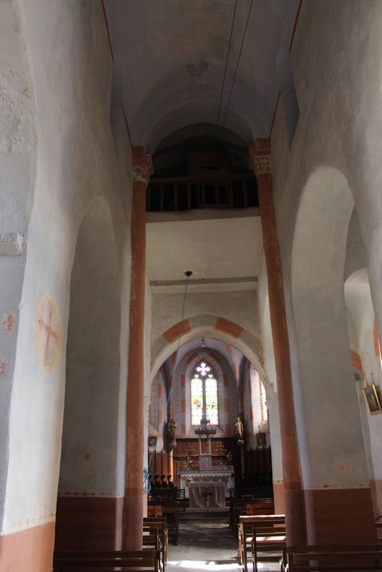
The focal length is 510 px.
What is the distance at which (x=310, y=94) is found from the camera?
6.02m

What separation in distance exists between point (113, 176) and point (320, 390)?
4.18 metres

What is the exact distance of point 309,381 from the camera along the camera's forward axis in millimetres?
7005

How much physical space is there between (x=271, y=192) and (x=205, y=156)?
10.9ft

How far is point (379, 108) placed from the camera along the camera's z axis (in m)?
3.90

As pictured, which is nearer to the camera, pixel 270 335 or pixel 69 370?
pixel 69 370

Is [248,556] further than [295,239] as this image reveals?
Yes

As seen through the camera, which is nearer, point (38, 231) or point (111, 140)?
point (38, 231)

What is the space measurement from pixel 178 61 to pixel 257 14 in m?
1.82

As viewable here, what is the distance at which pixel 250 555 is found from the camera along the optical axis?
30.7 feet

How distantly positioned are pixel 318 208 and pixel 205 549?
7330 millimetres

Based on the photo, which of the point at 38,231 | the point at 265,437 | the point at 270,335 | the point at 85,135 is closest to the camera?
the point at 38,231

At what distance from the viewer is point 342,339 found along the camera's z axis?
719 centimetres

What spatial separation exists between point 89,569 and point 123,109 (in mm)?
6692

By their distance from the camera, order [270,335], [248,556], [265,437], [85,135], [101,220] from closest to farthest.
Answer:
[85,135]
[101,220]
[248,556]
[270,335]
[265,437]

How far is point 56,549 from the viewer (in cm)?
648

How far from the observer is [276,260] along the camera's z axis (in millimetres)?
8236

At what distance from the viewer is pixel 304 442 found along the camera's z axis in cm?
689

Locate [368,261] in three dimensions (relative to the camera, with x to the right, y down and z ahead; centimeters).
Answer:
(145, -20, 413)

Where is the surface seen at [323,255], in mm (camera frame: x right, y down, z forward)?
(1903, -436, 7283)

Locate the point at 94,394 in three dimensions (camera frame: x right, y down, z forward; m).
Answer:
(-1.38, 1.54, 7.21)

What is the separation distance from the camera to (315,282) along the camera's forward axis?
738cm

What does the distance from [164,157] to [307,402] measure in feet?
24.9
